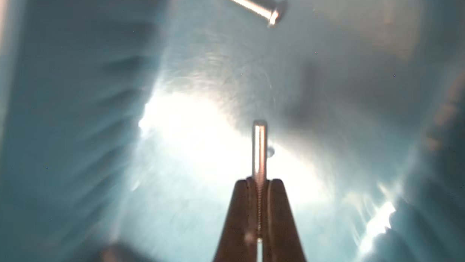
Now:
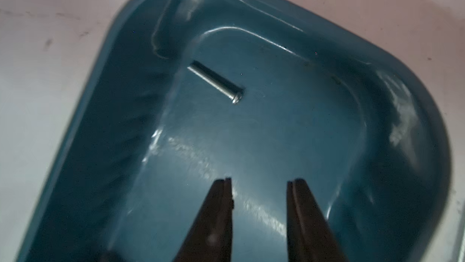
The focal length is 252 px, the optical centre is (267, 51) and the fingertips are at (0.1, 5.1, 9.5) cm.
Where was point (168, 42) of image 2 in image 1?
out of view
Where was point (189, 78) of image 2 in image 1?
out of view
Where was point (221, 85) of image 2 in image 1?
out of view
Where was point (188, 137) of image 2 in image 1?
[203, 86]
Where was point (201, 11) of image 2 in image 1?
out of view
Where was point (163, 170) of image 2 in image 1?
[172, 135]
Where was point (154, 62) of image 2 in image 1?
out of view
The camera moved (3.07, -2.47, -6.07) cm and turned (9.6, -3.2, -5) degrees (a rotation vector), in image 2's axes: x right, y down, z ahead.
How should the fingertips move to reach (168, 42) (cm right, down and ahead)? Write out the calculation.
Match in image 1: out of view, so can't triangulate
Estimated depth ≈ 16.4 cm
Right of the camera = (x − centre x) × depth / focal length = (168 − 267) × 16.4 / 252 = -6.4 cm
Down from the camera = (y − centre y) × depth / focal length = (42 − 51) × 16.4 / 252 = -0.6 cm
Offset = (right, down, depth) − fingertips = (-6.4, -0.6, 16.4) − (0.1, 5.1, 9.5) = (-6.5, -5.7, 6.9) cm
Between the fingers? no
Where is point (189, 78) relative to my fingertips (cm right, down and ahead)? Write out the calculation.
Match in image 1: out of view, so can't triangulate
Estimated depth ≈ 17.9 cm
Right of the camera = (x − centre x) × depth / focal length = (189 − 267) × 17.9 / 252 = -5.5 cm
Down from the camera = (y − centre y) × depth / focal length = (78 − 51) × 17.9 / 252 = 1.9 cm
Offset = (right, down, depth) − fingertips = (-5.5, 1.9, 17.9) − (0.1, 5.1, 9.5) = (-5.6, -3.2, 8.4) cm
Between the fingers? no
